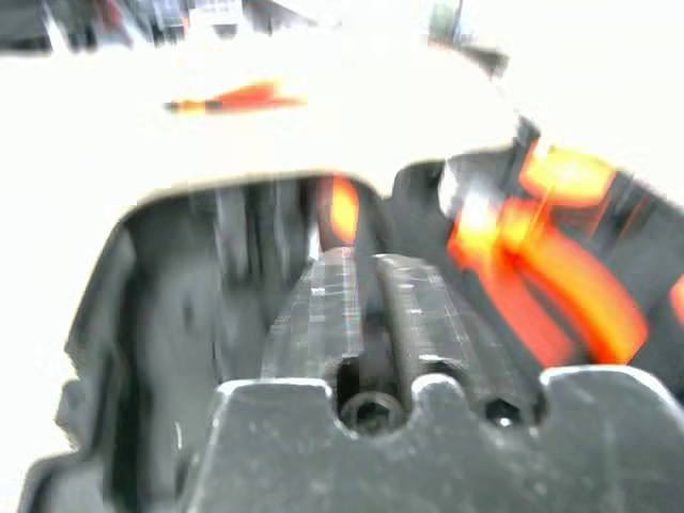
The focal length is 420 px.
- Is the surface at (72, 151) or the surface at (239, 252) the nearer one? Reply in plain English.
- Between the surface at (239, 252) and the surface at (72, 151), the nearer to the camera turns out to be the surface at (239, 252).
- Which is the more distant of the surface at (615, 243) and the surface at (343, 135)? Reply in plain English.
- Of the two, the surface at (615, 243) and the surface at (343, 135), the farther is the surface at (343, 135).
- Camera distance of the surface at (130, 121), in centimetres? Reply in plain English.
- From where the picture was taken, the surface at (130, 121) is about 32.9 cm away.
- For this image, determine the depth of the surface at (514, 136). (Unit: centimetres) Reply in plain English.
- The z-distance from the camera to the surface at (514, 136) is 30.2 cm.
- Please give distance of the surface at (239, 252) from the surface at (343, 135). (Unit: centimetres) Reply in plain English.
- The direct distance between the surface at (239, 252) and the surface at (343, 135) works out to 15.4 cm.
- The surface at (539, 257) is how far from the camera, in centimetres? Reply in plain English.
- The surface at (539, 257) has a depth from the camera of 18.3 cm.
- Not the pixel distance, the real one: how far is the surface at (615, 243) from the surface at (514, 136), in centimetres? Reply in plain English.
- The distance of the surface at (615, 243) from the surface at (514, 136) is about 13.5 cm.
